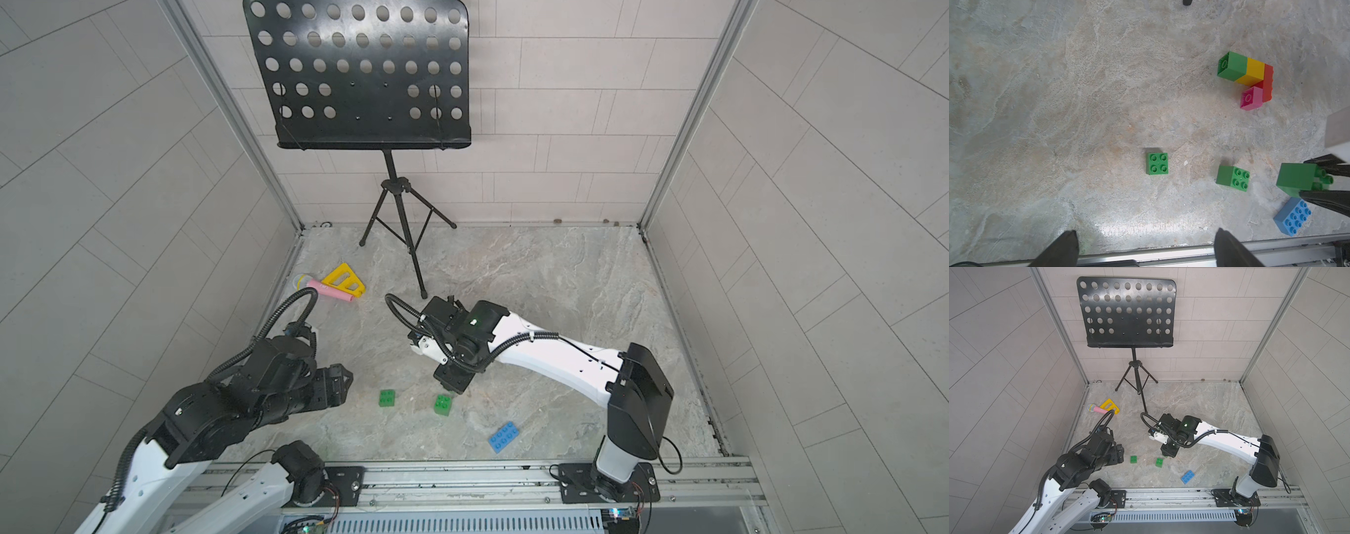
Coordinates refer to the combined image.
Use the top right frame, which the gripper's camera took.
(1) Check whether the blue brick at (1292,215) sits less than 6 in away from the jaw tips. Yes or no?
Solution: no
